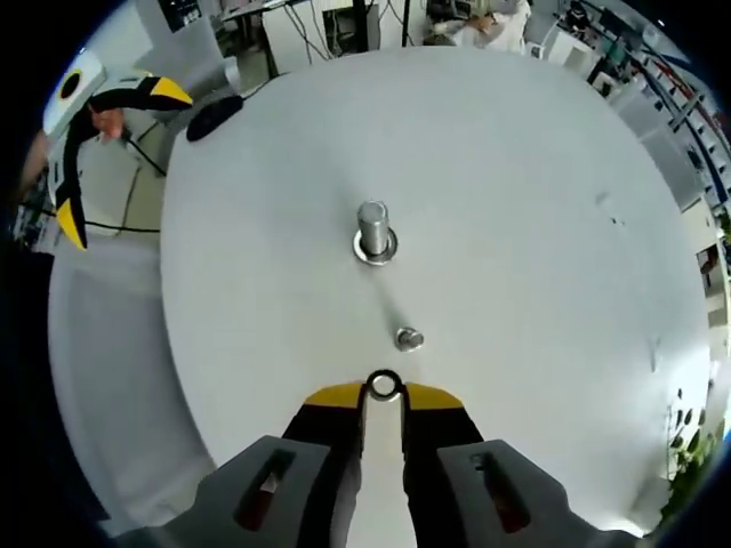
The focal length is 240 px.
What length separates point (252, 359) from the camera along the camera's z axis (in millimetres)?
188

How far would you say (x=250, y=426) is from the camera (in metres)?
0.172

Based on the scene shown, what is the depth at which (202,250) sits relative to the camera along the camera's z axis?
0.706 feet

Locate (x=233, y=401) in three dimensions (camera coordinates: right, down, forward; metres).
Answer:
(-0.133, 0.114, 0.178)

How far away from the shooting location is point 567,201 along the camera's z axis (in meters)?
0.221

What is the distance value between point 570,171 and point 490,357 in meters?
0.287

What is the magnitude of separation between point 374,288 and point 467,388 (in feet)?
0.385

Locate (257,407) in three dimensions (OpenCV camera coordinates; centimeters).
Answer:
(-10.6, 11.4, 17.7)

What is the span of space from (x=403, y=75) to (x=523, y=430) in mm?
492

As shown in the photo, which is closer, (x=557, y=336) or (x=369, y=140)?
(x=557, y=336)

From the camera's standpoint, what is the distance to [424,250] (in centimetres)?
20.8

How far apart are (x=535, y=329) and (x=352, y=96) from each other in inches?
14.25

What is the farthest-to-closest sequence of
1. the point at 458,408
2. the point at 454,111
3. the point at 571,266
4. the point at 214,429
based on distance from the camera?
the point at 454,111
the point at 571,266
the point at 214,429
the point at 458,408

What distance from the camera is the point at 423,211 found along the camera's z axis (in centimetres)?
21.7

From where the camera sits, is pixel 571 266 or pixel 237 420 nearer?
pixel 237 420

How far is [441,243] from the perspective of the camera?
20.9cm

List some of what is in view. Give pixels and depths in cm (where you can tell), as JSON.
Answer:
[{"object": "large bolt", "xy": [374, 232], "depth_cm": 15.5}, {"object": "washer", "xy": [385, 385]}, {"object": "small bolt", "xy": [408, 338], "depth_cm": 18.2}]

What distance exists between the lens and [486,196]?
22.1 cm
